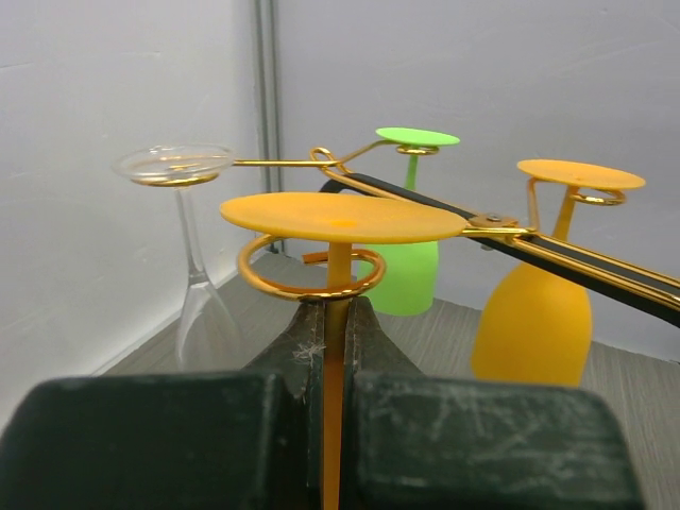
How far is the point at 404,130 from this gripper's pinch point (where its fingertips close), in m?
0.300

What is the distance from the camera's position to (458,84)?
1.820ft

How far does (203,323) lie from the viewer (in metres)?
0.284

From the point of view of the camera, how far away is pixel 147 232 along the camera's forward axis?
21.01 inches

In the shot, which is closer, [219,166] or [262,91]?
[219,166]

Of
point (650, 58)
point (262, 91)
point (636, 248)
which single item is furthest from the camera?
point (262, 91)

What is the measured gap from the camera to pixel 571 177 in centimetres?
25.2

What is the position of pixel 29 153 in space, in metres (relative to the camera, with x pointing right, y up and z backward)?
(-0.293, 0.098, -0.388)

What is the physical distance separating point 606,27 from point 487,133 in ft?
0.552

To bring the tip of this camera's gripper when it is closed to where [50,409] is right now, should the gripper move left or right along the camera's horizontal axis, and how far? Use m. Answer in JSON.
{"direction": "left", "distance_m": 0.020}

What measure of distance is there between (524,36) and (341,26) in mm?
246

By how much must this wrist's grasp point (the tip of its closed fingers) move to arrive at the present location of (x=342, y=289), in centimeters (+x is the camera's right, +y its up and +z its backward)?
(0.3, 0.7, 2.7)

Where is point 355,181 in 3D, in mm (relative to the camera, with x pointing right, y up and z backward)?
(10, 49, -269)

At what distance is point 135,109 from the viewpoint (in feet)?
1.566

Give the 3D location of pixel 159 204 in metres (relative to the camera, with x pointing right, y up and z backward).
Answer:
(-0.235, 0.069, -0.541)

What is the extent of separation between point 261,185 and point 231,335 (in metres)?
0.471

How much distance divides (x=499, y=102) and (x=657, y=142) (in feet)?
0.614

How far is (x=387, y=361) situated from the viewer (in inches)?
3.39

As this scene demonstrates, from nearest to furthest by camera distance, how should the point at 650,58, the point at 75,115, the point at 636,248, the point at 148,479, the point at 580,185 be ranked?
the point at 148,479 → the point at 580,185 → the point at 75,115 → the point at 650,58 → the point at 636,248

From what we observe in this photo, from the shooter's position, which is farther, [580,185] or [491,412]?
[580,185]

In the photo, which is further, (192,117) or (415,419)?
(192,117)

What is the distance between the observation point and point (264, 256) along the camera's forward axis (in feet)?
2.417

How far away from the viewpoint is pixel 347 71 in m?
0.612

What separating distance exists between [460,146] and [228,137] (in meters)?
0.343

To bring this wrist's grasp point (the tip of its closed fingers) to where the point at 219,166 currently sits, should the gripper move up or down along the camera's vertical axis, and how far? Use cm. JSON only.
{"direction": "up", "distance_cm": 7.1}

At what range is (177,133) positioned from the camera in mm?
541

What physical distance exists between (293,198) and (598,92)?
50.0 centimetres
